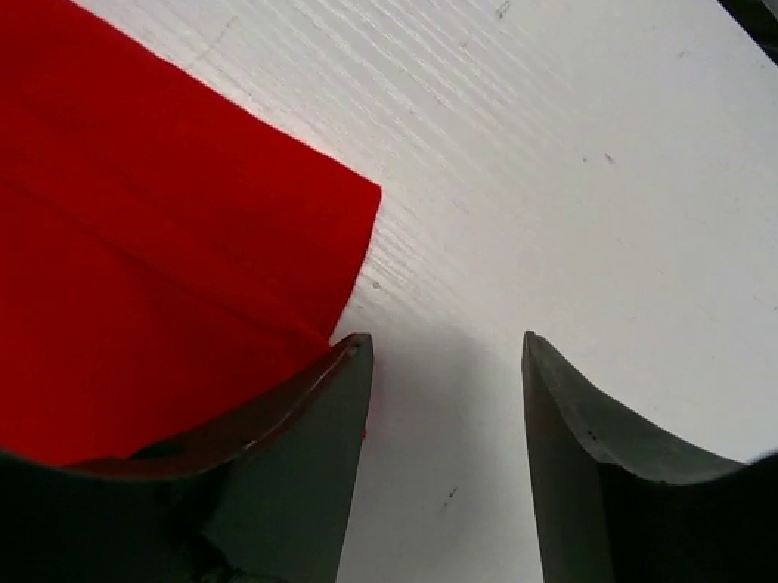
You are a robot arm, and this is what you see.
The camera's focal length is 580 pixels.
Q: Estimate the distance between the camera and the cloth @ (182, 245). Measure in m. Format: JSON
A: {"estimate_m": 0.157}
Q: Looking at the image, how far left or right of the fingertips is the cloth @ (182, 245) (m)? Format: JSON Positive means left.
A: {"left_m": 0.072}
